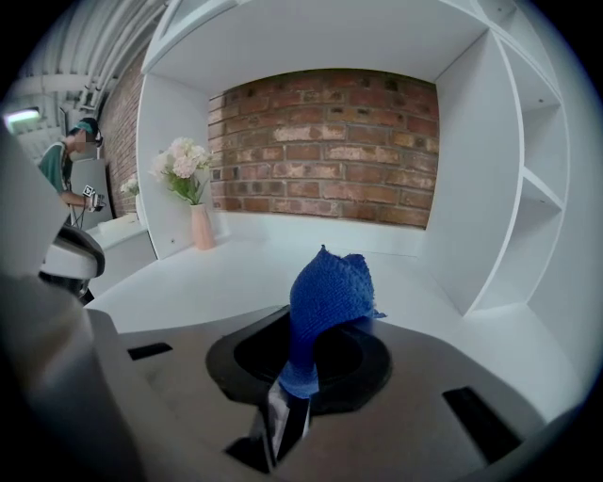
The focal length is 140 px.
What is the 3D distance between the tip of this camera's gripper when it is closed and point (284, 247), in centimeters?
30.0

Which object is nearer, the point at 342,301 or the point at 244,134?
the point at 342,301

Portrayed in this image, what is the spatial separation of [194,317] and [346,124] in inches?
22.49

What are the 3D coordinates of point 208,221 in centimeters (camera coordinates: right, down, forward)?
(-26.9, -4.7, 37.0)

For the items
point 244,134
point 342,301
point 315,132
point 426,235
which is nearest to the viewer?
point 342,301

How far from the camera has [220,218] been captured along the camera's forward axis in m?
0.475

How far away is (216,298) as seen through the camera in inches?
8.43

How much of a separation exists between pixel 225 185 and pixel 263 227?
0.261 m

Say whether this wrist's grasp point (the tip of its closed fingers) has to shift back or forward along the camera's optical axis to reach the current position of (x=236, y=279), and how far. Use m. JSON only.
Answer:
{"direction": "forward", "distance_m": 0.161}

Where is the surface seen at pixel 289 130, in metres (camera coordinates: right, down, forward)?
(-0.039, -0.340, 0.389)

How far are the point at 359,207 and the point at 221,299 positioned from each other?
1.418 ft

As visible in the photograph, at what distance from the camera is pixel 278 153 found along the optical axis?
0.426 m

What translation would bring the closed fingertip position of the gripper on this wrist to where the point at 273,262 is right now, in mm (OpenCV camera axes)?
(-60, 4, 224)

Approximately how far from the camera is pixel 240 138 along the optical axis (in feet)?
1.412

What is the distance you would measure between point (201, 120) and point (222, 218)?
0.352m

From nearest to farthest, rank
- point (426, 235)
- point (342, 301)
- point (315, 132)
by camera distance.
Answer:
point (342, 301)
point (426, 235)
point (315, 132)

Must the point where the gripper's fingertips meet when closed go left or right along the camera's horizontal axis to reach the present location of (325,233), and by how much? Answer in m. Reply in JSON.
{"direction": "right", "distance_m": 0.074}

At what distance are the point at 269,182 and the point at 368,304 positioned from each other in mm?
481

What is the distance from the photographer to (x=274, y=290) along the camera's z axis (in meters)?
0.246

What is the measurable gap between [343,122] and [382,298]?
0.465 meters

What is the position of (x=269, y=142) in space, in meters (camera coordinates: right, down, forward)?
(-0.106, -0.316, 0.417)

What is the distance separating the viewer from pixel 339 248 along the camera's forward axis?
0.404 meters

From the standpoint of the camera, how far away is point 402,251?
359mm

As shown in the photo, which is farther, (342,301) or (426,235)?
(426,235)

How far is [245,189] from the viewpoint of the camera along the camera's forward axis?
0.500 meters

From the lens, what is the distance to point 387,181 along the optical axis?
1.241ft

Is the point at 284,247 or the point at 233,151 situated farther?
the point at 233,151
